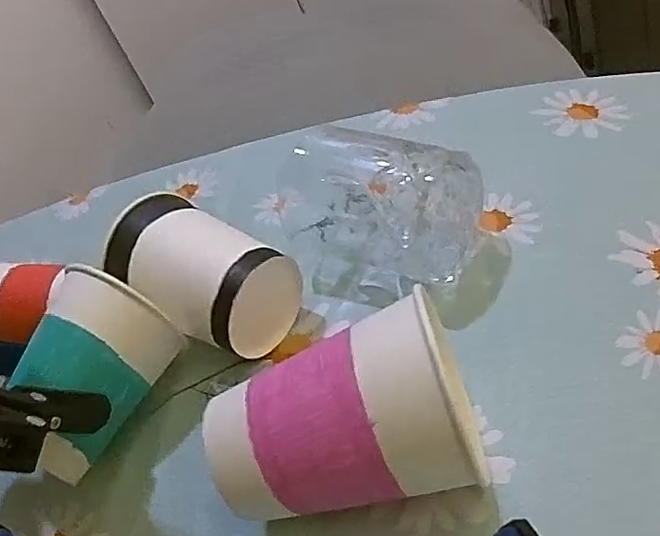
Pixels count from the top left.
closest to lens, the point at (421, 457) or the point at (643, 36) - The point at (421, 457).
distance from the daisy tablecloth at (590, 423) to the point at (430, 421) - 3.4 inches.
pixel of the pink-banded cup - (342, 413)
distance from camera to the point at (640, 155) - 12.8 inches.
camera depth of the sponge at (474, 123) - Sponge not visible.
